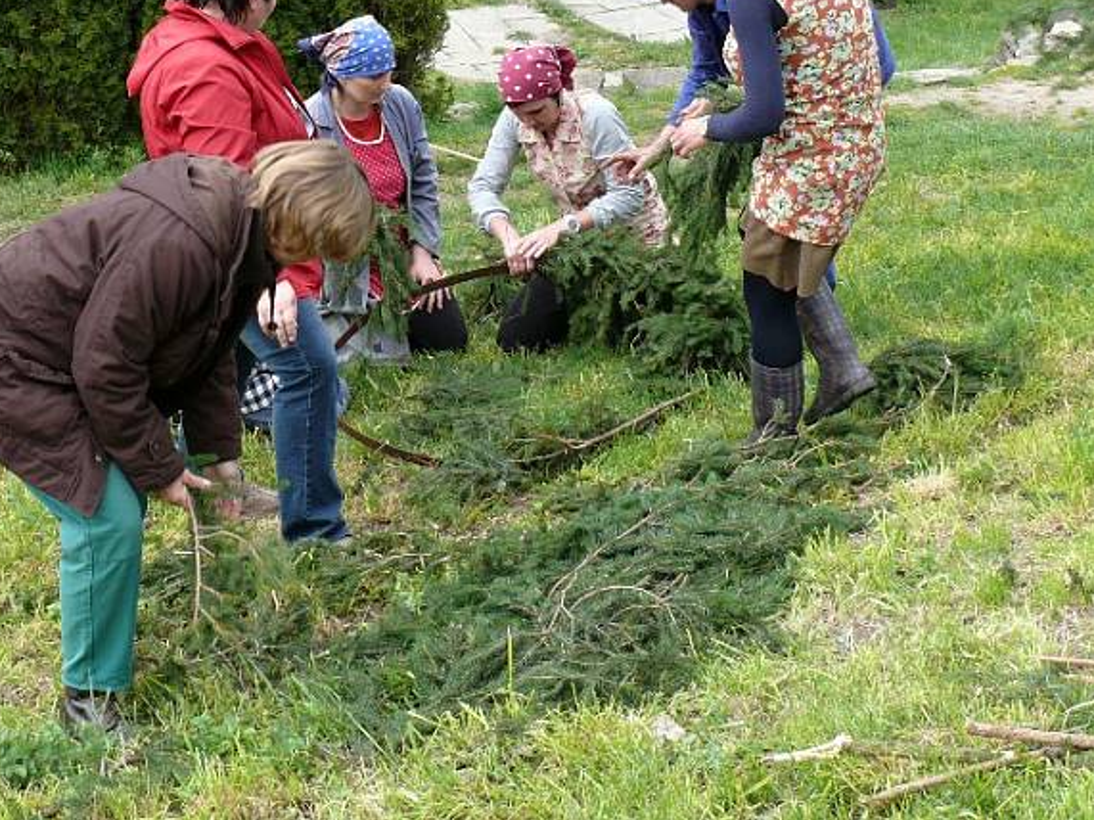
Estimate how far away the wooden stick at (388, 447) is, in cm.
572.3
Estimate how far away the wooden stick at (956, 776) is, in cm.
341.4
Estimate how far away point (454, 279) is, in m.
6.34
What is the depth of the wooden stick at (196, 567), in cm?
422.3
